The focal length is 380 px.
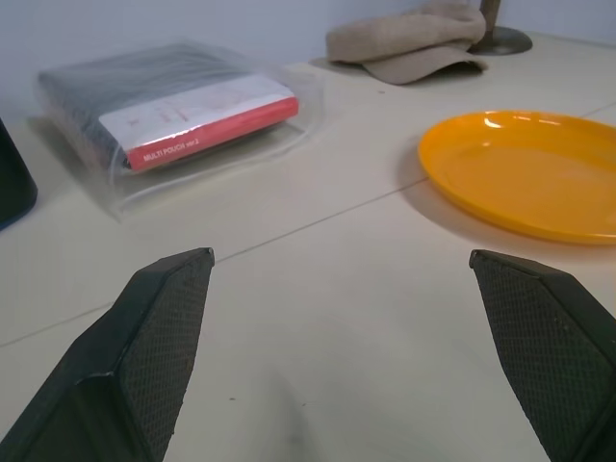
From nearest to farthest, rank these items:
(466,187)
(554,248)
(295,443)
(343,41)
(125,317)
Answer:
(125,317), (295,443), (554,248), (466,187), (343,41)

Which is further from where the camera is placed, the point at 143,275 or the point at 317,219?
the point at 317,219

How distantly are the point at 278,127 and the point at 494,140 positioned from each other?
0.692ft

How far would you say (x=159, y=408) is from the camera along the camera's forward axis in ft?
0.220

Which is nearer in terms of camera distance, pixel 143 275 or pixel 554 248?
pixel 143 275

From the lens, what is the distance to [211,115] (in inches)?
12.55

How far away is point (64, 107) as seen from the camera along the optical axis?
1.164ft

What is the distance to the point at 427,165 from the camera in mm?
303

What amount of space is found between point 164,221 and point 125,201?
0.157ft

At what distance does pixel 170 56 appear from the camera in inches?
19.12

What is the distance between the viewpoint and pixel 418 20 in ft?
1.604

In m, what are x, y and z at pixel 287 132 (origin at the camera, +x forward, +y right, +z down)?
(0.390, -0.021, -0.103)

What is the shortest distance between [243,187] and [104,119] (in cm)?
12.8

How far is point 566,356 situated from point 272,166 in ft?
0.964

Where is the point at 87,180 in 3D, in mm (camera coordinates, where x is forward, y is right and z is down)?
(327, -193, -46)

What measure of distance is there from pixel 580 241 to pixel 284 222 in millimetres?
186

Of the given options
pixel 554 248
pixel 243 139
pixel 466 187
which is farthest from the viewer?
pixel 243 139

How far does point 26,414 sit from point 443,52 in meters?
0.548

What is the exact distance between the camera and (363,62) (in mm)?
538

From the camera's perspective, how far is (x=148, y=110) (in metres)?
0.324

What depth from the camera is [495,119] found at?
1.175ft

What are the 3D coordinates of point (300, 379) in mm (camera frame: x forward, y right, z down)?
(174, -3, 68)

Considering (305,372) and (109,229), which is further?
(109,229)
